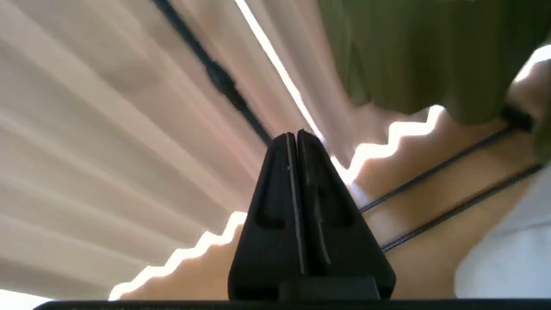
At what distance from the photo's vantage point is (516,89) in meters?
1.004

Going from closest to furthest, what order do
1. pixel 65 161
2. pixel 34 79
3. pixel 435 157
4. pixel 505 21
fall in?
pixel 505 21
pixel 34 79
pixel 65 161
pixel 435 157

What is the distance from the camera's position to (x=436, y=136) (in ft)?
3.440

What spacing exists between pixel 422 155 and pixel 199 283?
3.493 feet

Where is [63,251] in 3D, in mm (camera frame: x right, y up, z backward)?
(-801, -376, -1051)

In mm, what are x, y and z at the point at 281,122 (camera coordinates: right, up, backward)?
(30, 103, -919)

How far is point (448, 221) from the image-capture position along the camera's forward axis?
882 millimetres

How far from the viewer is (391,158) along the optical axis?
3.564ft

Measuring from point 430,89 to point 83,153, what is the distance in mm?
951

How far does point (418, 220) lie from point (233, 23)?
832mm

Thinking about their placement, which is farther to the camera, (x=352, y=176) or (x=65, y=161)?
(x=352, y=176)

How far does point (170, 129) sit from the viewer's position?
0.837m

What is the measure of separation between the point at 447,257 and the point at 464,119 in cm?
44.2

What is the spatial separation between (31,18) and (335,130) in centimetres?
86.8

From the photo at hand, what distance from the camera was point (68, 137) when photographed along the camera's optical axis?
0.754 metres

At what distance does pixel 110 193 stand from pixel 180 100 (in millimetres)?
435

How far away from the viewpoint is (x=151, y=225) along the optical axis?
110.9 cm

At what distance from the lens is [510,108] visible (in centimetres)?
97.2

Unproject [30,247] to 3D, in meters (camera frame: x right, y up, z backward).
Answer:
(-0.868, -0.338, -0.986)

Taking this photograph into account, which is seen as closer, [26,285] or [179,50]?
[179,50]

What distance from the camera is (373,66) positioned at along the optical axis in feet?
2.237

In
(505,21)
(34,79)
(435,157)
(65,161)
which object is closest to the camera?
(505,21)
